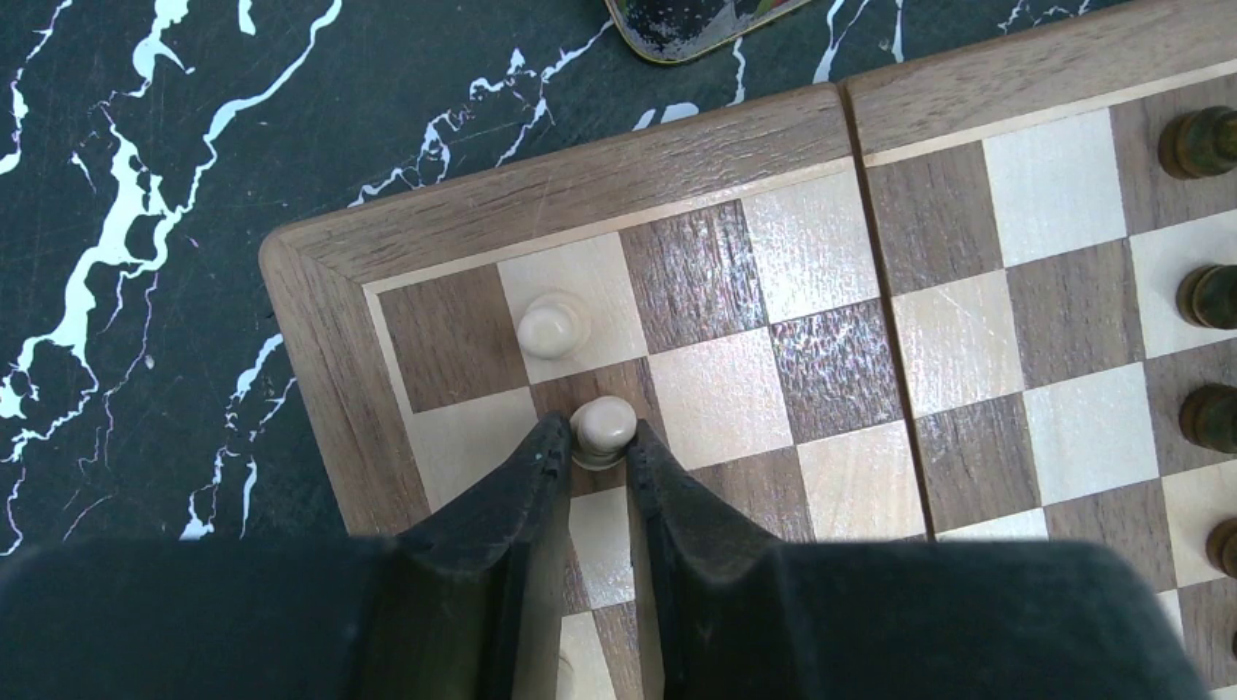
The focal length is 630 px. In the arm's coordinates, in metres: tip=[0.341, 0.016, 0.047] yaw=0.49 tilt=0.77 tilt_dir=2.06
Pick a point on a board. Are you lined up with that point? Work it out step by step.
Board: pixel (890, 339)
Going straight down, the gripper lands at: (597, 431)
Error right in the image ≈ 0.070 m
Error up in the image ≈ 0.021 m
Image right, in the arm's axes = (cos(yaw), sin(yaw)) = (cos(0.49), sin(0.49)) = (0.882, 0.471)
Image up, in the arm's axes = (-sin(yaw), cos(yaw)) = (-0.471, 0.882)
Move = error right · image right + error up · image up = 0.070 · (0.882, 0.471) + 0.021 · (-0.471, 0.882) = (0.052, 0.051) m
New position = tip + move = (0.341, 0.016) + (0.052, 0.051) = (0.393, 0.067) m
Distance to move = √(0.052² + 0.051²) = 0.073 m
Lined up (within 0.02 m)? 0.073 ≥ 0.02, so no
